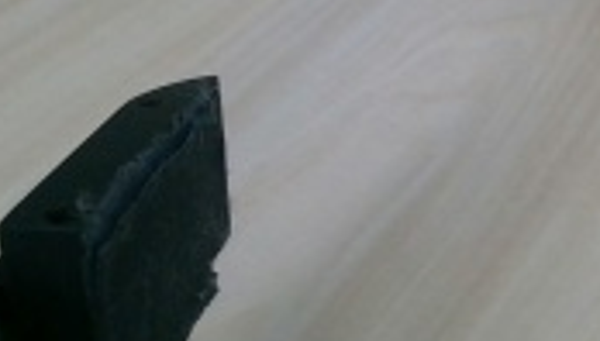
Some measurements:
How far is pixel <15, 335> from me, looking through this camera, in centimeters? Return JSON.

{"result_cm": 7.4}

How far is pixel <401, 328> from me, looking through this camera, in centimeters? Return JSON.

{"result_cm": 21.9}

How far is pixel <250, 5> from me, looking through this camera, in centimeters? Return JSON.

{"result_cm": 26.3}

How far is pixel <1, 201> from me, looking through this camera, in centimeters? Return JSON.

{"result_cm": 23.5}

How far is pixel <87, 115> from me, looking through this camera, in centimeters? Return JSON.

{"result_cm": 24.6}

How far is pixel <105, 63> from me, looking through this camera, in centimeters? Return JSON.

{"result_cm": 25.4}

